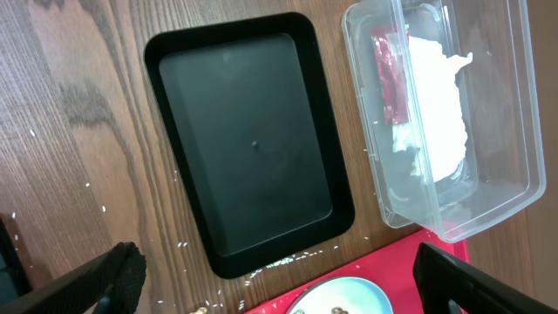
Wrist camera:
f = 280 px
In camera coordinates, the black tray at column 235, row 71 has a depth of 34.0 cm.
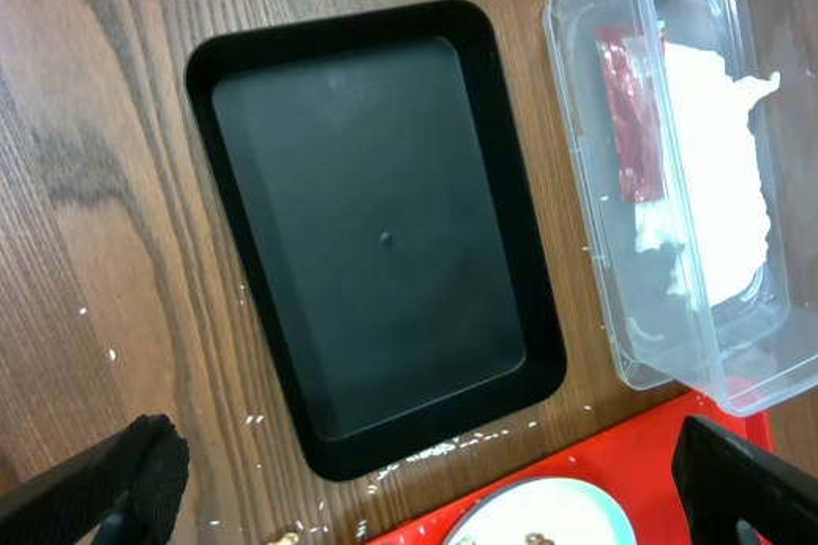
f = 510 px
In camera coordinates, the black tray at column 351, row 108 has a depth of 34.1 cm.
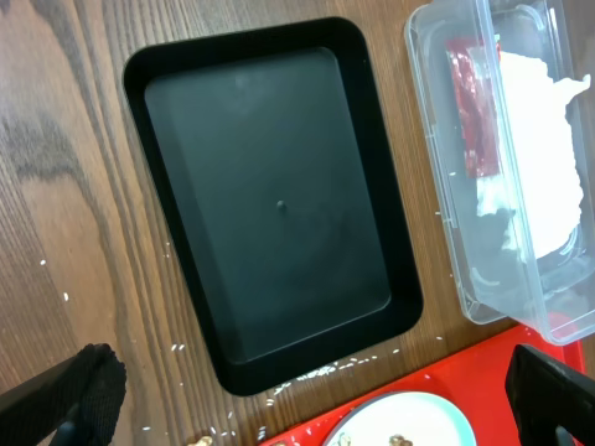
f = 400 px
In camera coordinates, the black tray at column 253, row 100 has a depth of 34.0 cm.
